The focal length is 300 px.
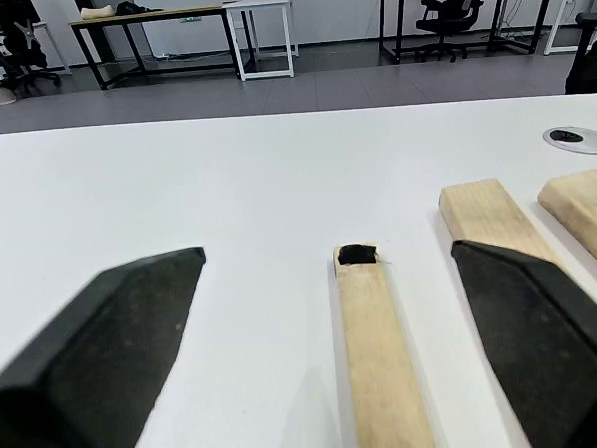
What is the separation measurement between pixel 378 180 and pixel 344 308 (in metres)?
0.149

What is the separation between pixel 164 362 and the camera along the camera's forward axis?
73mm

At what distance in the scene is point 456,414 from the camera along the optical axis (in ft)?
0.402

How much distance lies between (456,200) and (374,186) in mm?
73

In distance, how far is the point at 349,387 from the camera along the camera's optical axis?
141 millimetres

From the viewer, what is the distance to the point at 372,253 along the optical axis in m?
0.191

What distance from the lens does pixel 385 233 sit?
0.219m

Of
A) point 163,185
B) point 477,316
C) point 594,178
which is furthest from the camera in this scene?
point 163,185

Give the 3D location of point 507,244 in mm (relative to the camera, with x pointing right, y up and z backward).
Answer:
(124, -12, -176)

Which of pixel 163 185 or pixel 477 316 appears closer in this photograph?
pixel 477 316

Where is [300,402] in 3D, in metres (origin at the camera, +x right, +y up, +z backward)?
(0.001, -0.082, -0.135)

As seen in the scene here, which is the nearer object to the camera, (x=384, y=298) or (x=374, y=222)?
(x=384, y=298)

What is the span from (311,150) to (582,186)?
8.99 inches

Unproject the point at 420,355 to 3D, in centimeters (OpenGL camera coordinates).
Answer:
(6.0, -6.5, -14.4)

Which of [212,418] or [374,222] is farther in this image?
[374,222]

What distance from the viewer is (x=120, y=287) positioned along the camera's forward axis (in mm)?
61

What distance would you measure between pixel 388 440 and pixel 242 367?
75 mm

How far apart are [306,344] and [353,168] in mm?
186

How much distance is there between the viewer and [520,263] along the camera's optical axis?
2.61 inches

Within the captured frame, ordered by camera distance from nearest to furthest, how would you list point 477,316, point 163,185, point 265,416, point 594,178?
point 477,316
point 265,416
point 594,178
point 163,185

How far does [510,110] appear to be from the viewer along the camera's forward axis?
35.7 centimetres

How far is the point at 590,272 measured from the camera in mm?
172

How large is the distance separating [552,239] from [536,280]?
18.0cm
